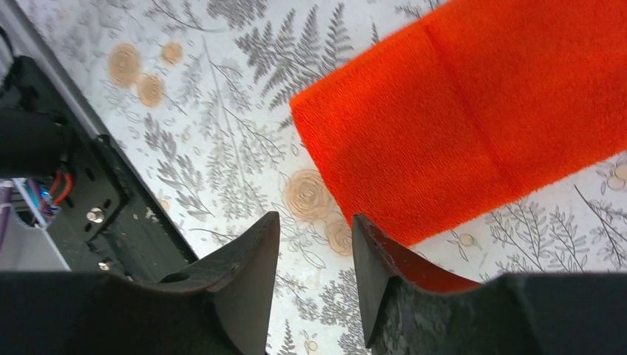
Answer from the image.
1. can u tell if the orange-red towel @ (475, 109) is left or right of gripper
Right
2. Need depth of the orange-red towel from the camera.
189 mm
